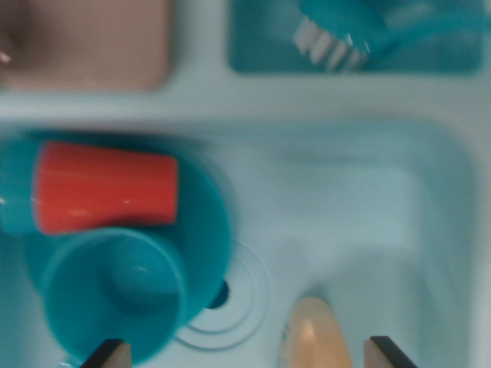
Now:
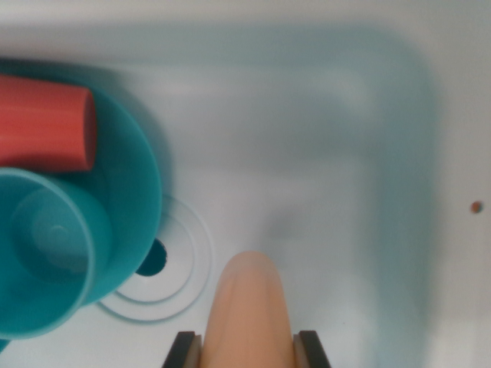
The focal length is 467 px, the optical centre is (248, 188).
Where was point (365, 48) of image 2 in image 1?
[409, 134]
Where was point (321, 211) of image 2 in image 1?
[363, 256]
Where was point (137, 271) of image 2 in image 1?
[206, 305]
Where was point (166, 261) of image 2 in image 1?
[228, 295]
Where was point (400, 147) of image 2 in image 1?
[436, 210]
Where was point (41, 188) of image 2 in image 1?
[129, 235]
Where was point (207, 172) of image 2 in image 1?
[266, 222]
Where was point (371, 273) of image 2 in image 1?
[406, 310]
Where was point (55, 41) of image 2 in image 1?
[160, 125]
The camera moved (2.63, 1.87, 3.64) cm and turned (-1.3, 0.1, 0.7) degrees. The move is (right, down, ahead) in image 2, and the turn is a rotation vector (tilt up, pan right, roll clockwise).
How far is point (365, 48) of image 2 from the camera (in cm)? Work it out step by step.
Match in image 1: (409, 134)
Lens distortion: small
Without the rotation = (409, 134) rotated by (1.3, -0.1, -0.7) degrees = (408, 121)
Shift in y = 121 - 48 = 73 px
Pixels from centre = 121 - 188 = -67 px
Depth = (focal length × move down - pixels from centre × move ahead) / shift = (467 × 1.87 - (-67) × 3.64) / 73 = (873.29 - (-243.88)) / 73 = 1117.17 / 73 = 15.3 cm
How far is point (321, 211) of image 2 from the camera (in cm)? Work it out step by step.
Match in image 1: (363, 256)
Lens distortion: small
Without the rotation = (363, 256) rotated by (1.3, -0.1, -0.7) degrees = (363, 244)
Shift in x = 363 - 321 = 42 px
Pixels from centre = 363 - 248 = 115 px
Depth = (focal length × move right - pixels from centre × move ahead) / shift = (467 × 2.63 - 115 × 3.64) / 42 = (1228.21 - 418.6) / 42 = 809.61 / 42 = 19.3 cm
